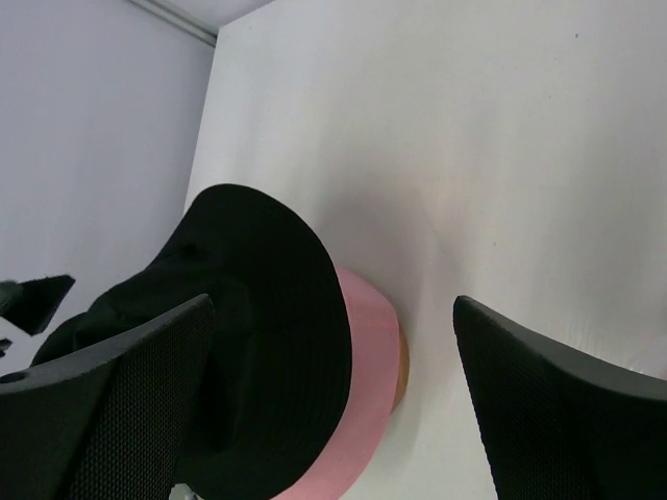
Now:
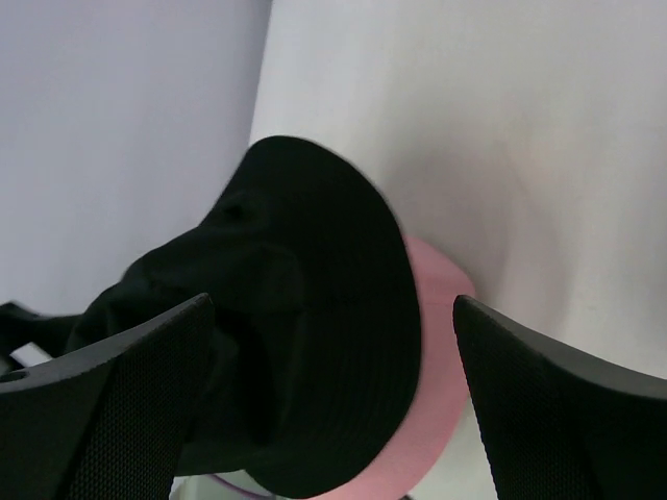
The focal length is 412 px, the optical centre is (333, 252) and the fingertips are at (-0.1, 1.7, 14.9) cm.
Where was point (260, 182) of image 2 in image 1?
[210, 224]
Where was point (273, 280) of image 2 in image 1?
[226, 309]
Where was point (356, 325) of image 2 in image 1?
[297, 345]
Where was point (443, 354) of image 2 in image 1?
[371, 372]
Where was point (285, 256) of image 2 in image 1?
[236, 289]
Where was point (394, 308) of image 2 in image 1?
[327, 330]
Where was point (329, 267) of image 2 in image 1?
[274, 297]
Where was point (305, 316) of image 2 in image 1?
[255, 337]
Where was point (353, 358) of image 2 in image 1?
[294, 373]
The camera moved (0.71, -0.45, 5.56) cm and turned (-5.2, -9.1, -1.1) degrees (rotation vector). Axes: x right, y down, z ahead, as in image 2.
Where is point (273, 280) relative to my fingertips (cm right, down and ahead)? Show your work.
In image 1: (226, 309)
Lens distortion: small
With the camera's turn undone = (226, 309) rotated by (5.2, 9.1, 1.1) degrees = (294, 269)
Parallax in x = 294 - 273 = 21 px
Pixels from centre = 294 - 333 = -39 px
Depth = (focal length * move right - pixels from centre * move ahead) / parallax = (412 * 0.71 - (-39) * 5.56) / 21 = (292.52 - (-216.84)) / 21 = 509.36 / 21 = 24.3 cm
Right of the camera = (x - centre x) * depth / focal length = (273 - 333) * 24.3 / 412 = -3.5 cm
Down from the camera = (y - centre y) * depth / focal length = (280 - 252) * 24.3 / 412 = 1.7 cm
Offset = (right, down, depth) - fingertips = (-3.5, 1.7, 24.3) - (-0.1, 1.7, 14.9) = (-3.4, 0.0, 9.4) cm
Is that point where the fingertips would close? no
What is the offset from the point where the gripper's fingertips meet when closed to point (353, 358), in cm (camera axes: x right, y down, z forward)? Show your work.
In image 1: (294, 373)
Lens distortion: small
With the camera's turn undone = (294, 373) rotated by (5.2, 9.1, 1.1) degrees = (358, 333)
Parallax in y = 333 - 358 = -25 px
Pixels from centre = 333 - 252 = 81 px
Depth = (focal length * move down - pixels from centre * move ahead) / parallax = (412 * (-0.45) - 81 * 5.56) / (-25) = (-185.4 - 450.36) / (-25) = -635.76 / (-25) = 25.4 cm
Right of the camera = (x - centre x) * depth / focal length = (353 - 333) * 25.4 / 412 = 1.2 cm
Down from the camera = (y - centre y) * depth / focal length = (358 - 252) * 25.4 / 412 = 6.5 cm
Offset = (right, down, depth) - fingertips = (1.2, 6.5, 25.4) - (-0.1, 1.7, 14.9) = (1.3, 4.8, 10.5) cm
Is that point where the fingertips would close? no
